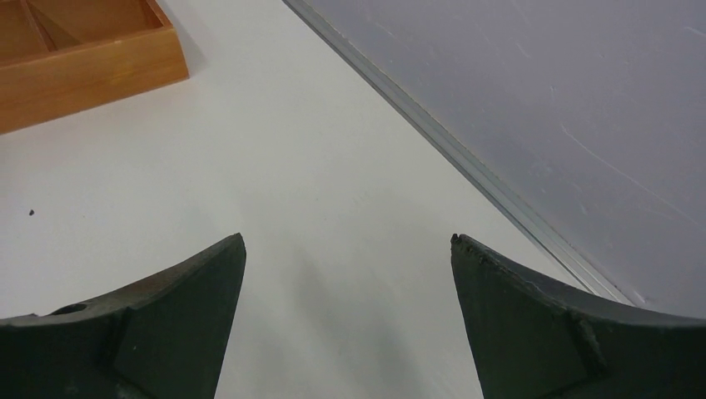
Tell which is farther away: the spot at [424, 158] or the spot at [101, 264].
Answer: spot at [424, 158]
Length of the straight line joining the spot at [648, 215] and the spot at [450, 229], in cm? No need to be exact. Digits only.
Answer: 14
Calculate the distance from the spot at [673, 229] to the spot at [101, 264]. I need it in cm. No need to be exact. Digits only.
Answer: 38
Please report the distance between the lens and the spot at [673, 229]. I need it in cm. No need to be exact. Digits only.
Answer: 25
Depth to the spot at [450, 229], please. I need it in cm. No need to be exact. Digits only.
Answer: 26
